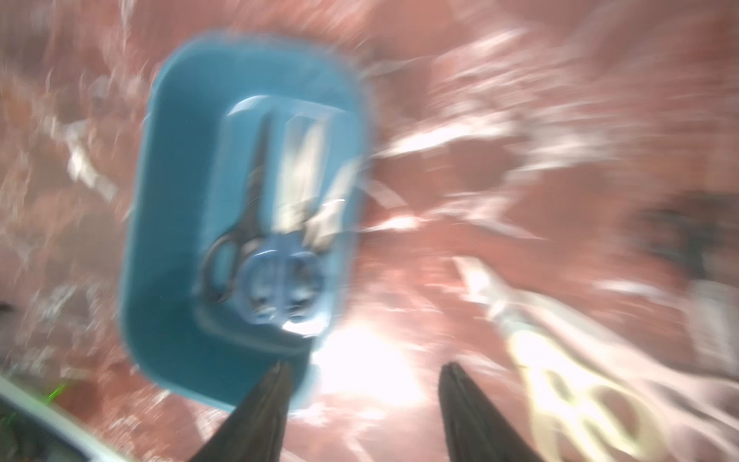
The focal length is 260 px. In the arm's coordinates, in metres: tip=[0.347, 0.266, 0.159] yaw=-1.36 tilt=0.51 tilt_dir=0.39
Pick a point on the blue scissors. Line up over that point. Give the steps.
Blue scissors: pixel (281, 273)
Going straight down, the gripper lands at: (380, 292)
Gap right in the image: about -0.084 m
Gap up in the image: about 0.018 m
Image right, in the arm's axes = (cos(yaw), sin(yaw)) = (cos(-1.36), sin(-1.36)) = (0.209, -0.978)
Image up, in the arm's axes = (-sin(yaw), cos(yaw)) = (0.978, 0.209)
Move = gap right * image right + gap up * image up = -0.084 * (0.209, -0.978) + 0.018 * (0.978, 0.209) = (0.000, 0.086) m
Goal = tip + move = (0.347, 0.266) + (0.000, 0.086) = (0.347, 0.352) m
Distance to move = sqrt(0.000^2 + 0.086^2) = 0.086 m
Lined up before the move (within 0.02 m)? 0.086 >= 0.02, so no
